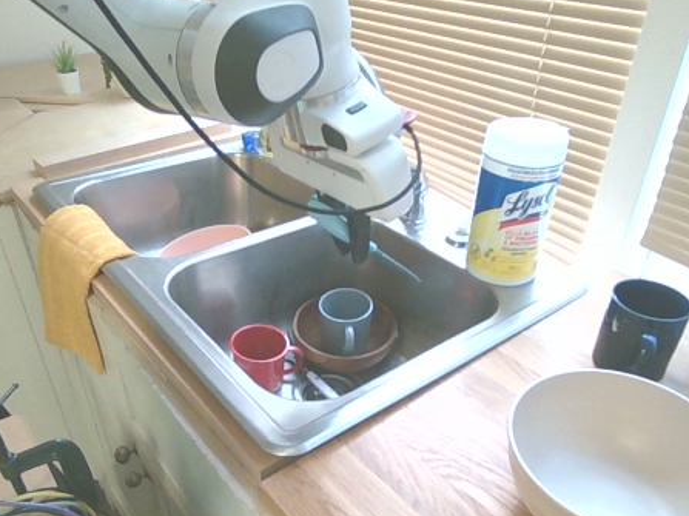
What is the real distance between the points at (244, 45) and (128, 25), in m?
0.119
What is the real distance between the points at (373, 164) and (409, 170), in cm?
4.2
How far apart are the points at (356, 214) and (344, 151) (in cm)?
11.1
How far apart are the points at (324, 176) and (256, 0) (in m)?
0.209
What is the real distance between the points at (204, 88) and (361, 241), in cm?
27.2
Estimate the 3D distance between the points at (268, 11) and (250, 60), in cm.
4.2
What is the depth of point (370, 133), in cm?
54.1
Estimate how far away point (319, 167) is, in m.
0.640
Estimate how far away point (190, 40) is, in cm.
46.8
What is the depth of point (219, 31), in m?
0.452
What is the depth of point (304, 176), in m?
0.680
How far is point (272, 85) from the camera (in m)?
0.471
